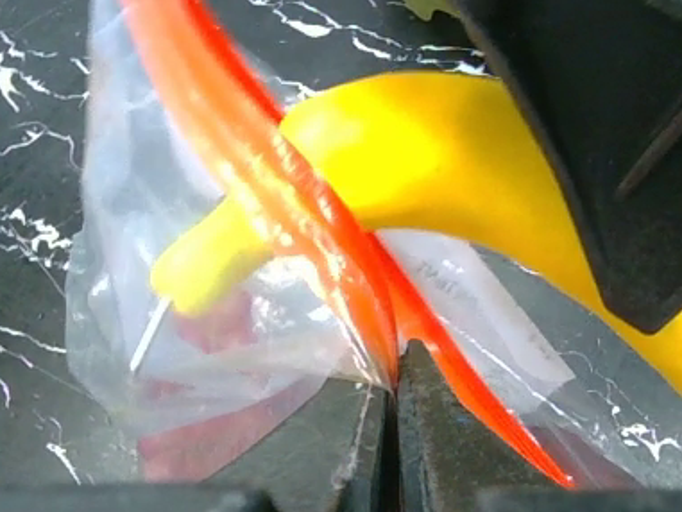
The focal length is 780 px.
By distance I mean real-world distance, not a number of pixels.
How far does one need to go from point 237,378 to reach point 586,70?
0.253ft

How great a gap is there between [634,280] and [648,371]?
0.735 ft

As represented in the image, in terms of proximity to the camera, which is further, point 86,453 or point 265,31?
point 265,31

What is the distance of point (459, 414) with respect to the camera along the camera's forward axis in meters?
0.103

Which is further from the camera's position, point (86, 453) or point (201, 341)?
point (86, 453)

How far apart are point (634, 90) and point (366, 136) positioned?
0.052m

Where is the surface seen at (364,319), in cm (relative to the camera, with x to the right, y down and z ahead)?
(0.4, 1.0, 12.3)

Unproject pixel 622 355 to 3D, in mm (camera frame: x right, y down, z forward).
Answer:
(133, 47, 355)

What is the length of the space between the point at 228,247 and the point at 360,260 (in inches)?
0.88

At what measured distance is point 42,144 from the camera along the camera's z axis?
0.452 m

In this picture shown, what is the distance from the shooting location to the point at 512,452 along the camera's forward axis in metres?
0.090

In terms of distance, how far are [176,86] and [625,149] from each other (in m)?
0.078

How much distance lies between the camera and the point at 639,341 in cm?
16.5

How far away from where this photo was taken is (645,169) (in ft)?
0.416

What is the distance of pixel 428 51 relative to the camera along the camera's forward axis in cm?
44.9

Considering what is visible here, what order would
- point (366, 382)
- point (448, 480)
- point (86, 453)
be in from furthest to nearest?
point (86, 453) → point (366, 382) → point (448, 480)

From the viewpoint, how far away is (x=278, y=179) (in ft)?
0.434

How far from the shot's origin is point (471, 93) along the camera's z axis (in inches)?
6.09

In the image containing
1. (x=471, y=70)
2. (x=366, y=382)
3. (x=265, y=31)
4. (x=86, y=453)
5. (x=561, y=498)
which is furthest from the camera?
(x=265, y=31)

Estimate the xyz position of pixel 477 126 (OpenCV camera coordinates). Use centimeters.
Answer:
(2.7, -2.6, 15.2)

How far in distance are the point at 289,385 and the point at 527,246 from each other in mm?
62

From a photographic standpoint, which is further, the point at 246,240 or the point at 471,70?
the point at 471,70

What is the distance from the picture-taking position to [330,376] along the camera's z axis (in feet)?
0.403
